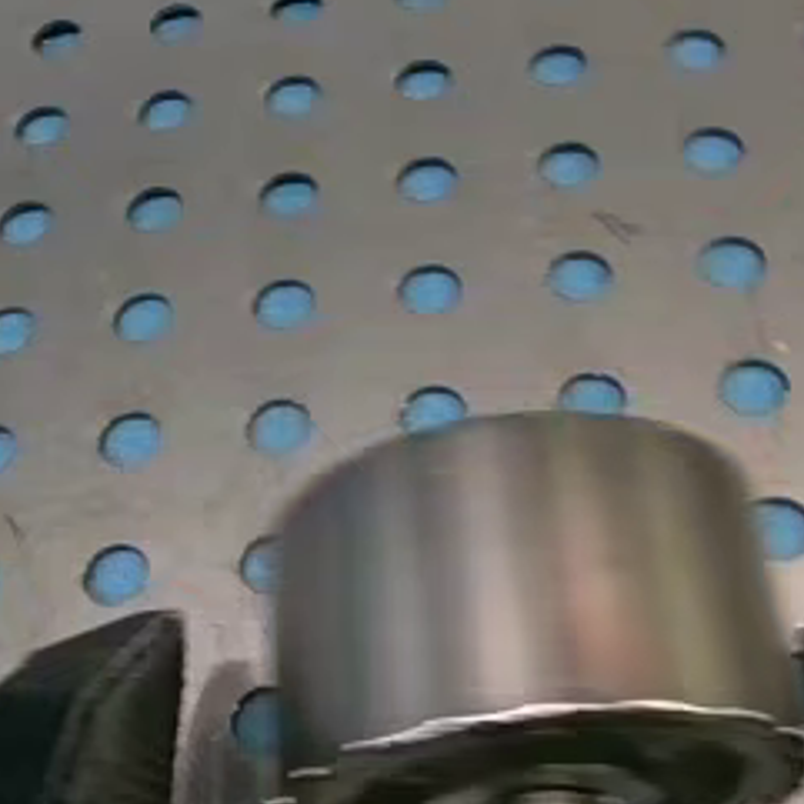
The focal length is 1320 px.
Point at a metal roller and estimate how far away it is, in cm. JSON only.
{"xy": [528, 635], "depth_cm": 8.6}
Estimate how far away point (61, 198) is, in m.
0.154
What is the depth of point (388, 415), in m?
0.132
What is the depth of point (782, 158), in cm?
14.1
